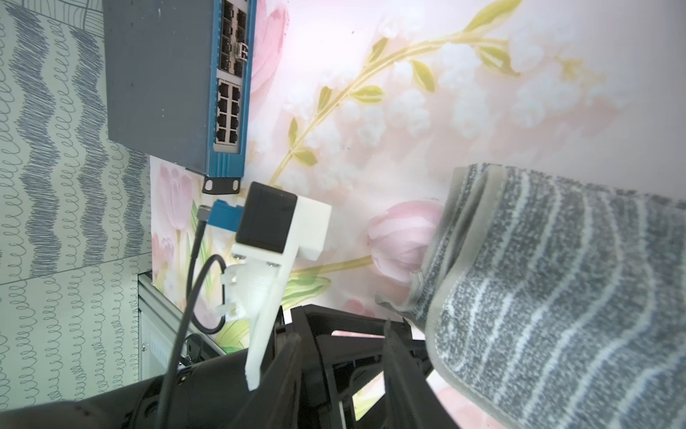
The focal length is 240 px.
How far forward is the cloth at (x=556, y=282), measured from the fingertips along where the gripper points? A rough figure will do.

36 millimetres.

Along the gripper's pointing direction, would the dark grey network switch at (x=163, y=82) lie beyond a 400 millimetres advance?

No.

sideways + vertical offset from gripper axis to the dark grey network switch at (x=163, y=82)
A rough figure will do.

Left: 206 millimetres; up: 89 millimetres.

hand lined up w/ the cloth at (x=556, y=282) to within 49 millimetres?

No.

